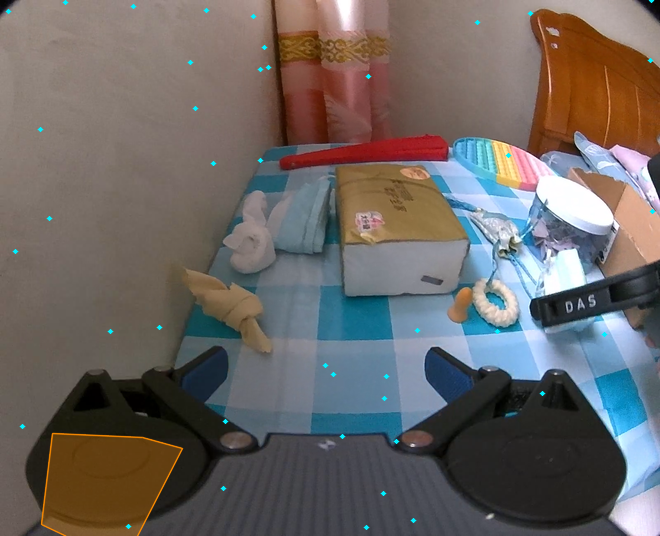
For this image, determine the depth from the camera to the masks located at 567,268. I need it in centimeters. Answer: 20.9cm
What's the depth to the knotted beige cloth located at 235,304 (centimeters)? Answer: 21.7cm
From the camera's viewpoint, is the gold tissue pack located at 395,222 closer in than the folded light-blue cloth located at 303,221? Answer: Yep
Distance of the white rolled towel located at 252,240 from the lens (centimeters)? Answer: 26.6cm
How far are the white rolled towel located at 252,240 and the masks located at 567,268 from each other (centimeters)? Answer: 28.6cm
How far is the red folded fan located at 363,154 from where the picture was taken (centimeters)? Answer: 45.1cm
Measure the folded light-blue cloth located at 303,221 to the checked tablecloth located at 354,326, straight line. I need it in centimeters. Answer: 11.5cm
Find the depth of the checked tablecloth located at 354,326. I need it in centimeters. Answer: 23.2cm
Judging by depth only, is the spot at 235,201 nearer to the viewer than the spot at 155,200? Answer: Nope
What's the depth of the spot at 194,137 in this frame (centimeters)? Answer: 24.1cm
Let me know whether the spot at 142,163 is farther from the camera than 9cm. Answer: Yep
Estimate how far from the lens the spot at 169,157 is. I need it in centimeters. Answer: 20.4cm
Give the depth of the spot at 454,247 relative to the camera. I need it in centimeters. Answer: 21.4cm
